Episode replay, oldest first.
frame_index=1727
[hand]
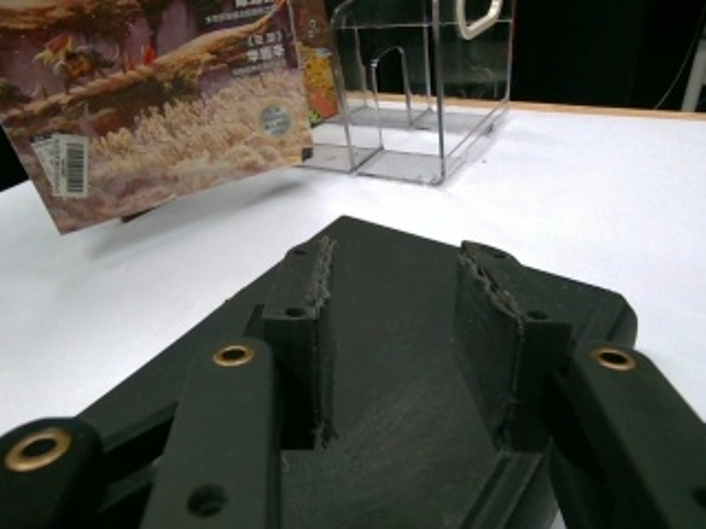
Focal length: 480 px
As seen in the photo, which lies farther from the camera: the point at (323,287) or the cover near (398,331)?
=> The cover near (398,331).
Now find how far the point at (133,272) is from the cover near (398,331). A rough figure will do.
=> 0.22 metres.
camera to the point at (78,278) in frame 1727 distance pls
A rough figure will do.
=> 0.33 metres.
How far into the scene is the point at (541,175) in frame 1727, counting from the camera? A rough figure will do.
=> 0.35 metres.
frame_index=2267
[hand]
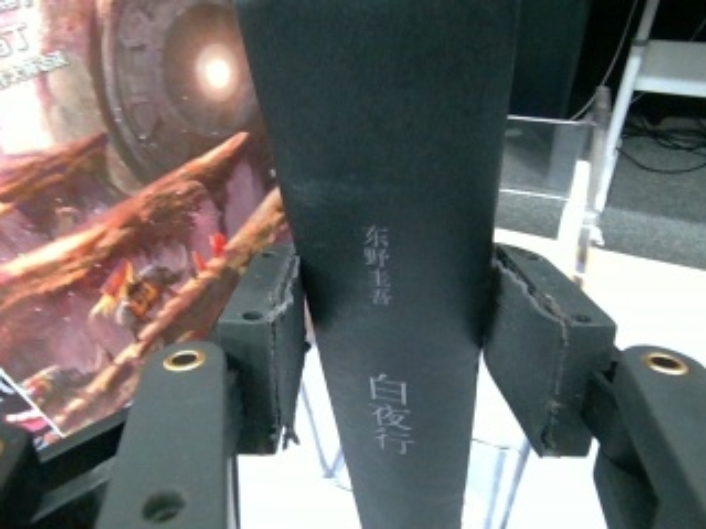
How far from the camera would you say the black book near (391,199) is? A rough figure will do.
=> 0.08 metres.
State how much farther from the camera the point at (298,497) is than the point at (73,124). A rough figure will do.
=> 0.06 metres.
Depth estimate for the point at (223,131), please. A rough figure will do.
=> 0.21 metres.
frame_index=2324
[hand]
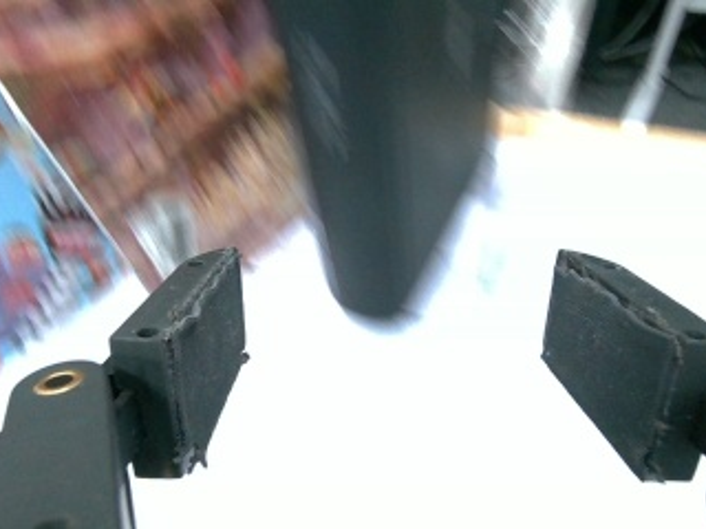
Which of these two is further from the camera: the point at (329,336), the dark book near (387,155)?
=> The point at (329,336).
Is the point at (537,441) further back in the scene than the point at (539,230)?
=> No.
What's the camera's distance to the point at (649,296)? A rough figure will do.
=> 0.08 metres.
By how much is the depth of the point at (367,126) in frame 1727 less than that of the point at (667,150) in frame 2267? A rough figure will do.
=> 1.19 metres.
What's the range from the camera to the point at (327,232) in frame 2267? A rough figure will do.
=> 0.08 metres.
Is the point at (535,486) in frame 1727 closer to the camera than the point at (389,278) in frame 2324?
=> Yes.
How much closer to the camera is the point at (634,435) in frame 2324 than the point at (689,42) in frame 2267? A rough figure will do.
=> 1.27 metres.
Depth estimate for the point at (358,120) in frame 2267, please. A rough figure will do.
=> 0.07 metres.
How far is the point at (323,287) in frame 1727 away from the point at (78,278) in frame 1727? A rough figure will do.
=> 0.31 metres.
